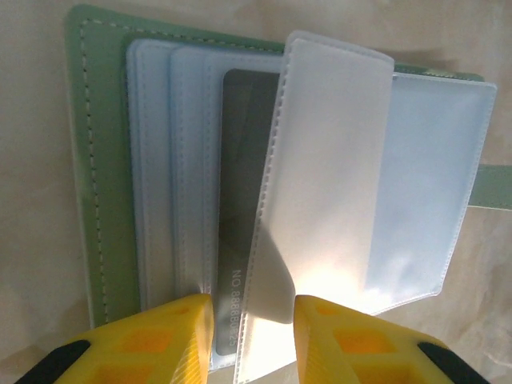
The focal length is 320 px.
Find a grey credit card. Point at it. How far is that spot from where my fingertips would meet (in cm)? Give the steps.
Where the fingertips would meet: at (253, 309), depth ≈ 9.4 cm
Grey credit card: at (244, 184), depth ≈ 8.7 cm
Ahead = object depth − fingertip depth = 8.7 − 9.4 = -0.7 cm
Right of the fingertips ≈ -0.3 cm
Down from the fingertips ≈ -3.7 cm
Straight-line distance = √(ahead² + right² + down²) = √((-0.7)² + (-0.3)² + (-3.7)²) = 3.8 cm
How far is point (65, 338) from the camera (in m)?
0.081
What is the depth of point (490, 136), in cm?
16.8
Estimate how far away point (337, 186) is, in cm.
9.1
